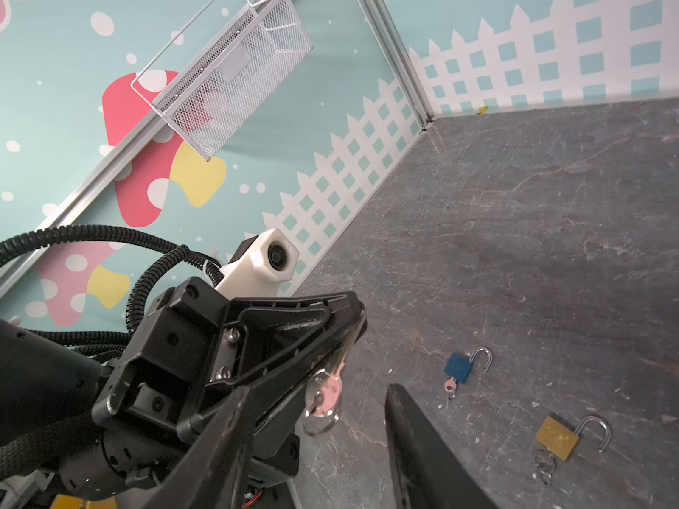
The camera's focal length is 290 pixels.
Is the horizontal gap from the brass padlock at pixel (556, 438) to the left edge bigger than half the image width?
=> yes
From the wrist camera's view, on which side of the gripper, left or right, could another object sit without sharing the brass padlock at pixel (556, 438)'s side?
=> left
If the arm slides the pink-headed key at pixel (327, 390) to the left in the image, does that move it toward or away from the blue padlock at pixel (459, 368)?
=> away from
If this photo were rotated 90 degrees counterclockwise, would the blue padlock at pixel (459, 368) be above or below the pink-headed key at pixel (327, 390)?
=> above
In a camera frame with z pointing forward, is the z-offset from the pink-headed key at pixel (327, 390) to the brass padlock at pixel (556, 438) positive or negative?
=> positive
